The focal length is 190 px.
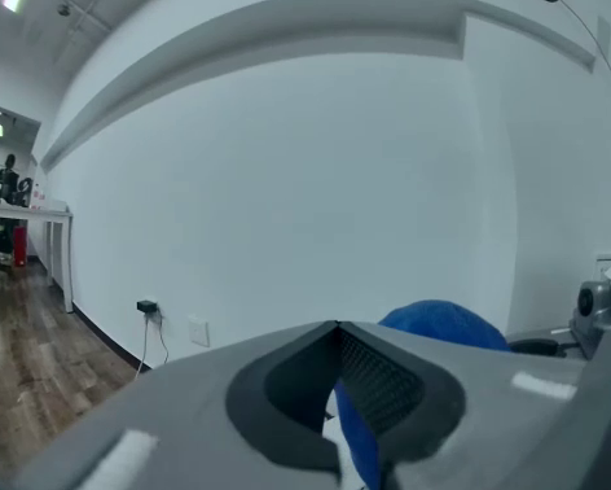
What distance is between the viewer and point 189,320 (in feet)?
2.039

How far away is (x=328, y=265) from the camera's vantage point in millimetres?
490

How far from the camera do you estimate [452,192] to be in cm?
39.7

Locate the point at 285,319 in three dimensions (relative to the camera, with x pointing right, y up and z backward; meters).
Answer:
(-0.057, -0.202, -0.525)

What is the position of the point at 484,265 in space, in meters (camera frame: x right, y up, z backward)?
(0.454, -0.065, -0.380)

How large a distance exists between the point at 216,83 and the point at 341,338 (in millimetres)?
911

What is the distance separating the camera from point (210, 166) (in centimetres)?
59.0

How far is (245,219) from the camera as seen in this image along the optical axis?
21.74 inches

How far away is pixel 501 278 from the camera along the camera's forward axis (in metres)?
0.324

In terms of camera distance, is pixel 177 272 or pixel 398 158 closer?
pixel 398 158

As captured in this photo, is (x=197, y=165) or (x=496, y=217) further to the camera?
(x=197, y=165)

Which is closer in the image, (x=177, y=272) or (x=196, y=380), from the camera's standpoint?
(x=196, y=380)

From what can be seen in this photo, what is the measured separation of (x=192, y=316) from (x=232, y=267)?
250 mm

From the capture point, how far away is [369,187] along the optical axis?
1.494 feet

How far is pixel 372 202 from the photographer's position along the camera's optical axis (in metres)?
0.455

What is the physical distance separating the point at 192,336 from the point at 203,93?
89.1cm

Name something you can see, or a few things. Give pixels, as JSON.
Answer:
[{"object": "cloth", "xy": [436, 322]}]

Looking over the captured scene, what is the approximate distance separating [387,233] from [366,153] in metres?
0.217
